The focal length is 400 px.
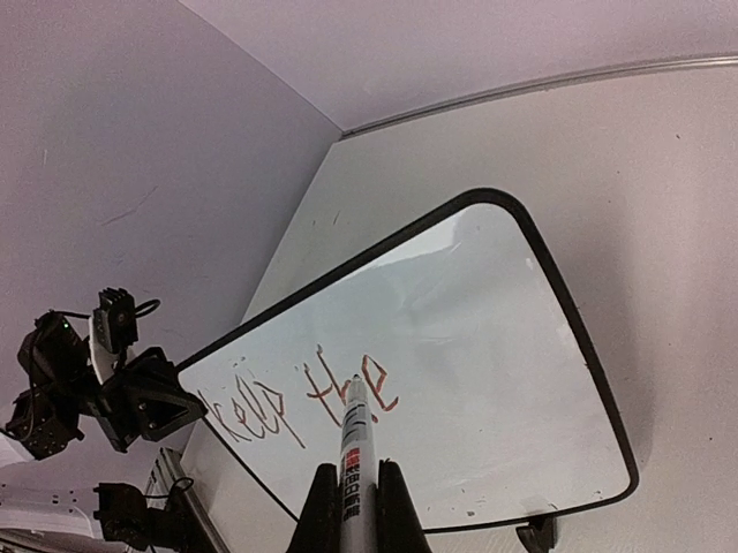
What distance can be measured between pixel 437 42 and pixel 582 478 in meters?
0.543

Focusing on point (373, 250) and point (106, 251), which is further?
point (106, 251)

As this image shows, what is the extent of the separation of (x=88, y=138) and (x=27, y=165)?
0.115 m

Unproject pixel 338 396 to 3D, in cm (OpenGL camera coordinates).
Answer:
(-1.3, -7.2, -23.2)

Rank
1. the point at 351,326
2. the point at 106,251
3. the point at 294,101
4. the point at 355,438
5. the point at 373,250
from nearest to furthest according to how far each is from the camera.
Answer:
1. the point at 355,438
2. the point at 373,250
3. the point at 351,326
4. the point at 106,251
5. the point at 294,101

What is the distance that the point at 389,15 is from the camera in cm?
47.5

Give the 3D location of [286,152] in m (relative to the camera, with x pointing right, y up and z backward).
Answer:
(-0.148, 0.249, -0.757)

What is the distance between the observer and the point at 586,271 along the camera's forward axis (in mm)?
295

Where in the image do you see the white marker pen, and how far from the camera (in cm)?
[354, 442], 10.4 cm

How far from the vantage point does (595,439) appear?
0.175 meters

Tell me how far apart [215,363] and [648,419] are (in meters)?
0.307

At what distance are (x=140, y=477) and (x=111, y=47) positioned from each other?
31.64 inches

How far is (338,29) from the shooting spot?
0.540 m

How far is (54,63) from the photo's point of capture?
1.520ft

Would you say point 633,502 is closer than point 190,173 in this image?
Yes

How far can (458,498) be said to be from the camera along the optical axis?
23.1 cm

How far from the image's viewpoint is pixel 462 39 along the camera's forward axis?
0.464 metres

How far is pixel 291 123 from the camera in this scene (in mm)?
757
